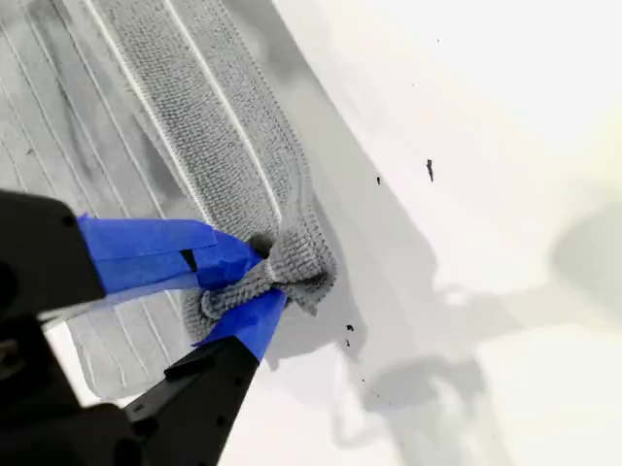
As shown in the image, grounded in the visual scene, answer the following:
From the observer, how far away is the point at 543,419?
176 millimetres

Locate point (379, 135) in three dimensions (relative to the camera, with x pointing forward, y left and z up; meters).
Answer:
(0.179, -0.027, 0.040)

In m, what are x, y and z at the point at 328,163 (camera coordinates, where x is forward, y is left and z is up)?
(0.193, -0.006, 0.030)

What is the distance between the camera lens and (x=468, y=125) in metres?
0.163

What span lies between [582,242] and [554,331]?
1.45 inches

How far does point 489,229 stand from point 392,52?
0.255ft

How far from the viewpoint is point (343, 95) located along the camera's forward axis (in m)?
0.181

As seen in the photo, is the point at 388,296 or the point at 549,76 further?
the point at 388,296

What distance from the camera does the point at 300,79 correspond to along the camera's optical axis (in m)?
0.187

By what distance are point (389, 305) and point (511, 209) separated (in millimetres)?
66

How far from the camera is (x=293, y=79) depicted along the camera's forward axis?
0.188 meters

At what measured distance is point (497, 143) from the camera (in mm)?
160

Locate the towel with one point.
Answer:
[193,116]

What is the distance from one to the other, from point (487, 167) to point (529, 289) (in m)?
0.050

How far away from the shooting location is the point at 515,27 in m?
0.146

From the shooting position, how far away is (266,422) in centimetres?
24.4
